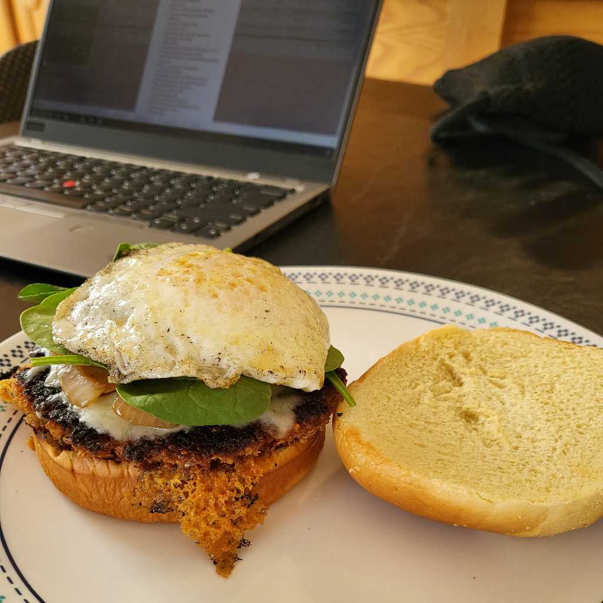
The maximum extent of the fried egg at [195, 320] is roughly 0.10 m.
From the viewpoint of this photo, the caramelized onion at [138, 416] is 0.33 m away.
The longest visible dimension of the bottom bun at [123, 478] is 0.10 m.
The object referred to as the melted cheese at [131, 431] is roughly 0.10 m long.
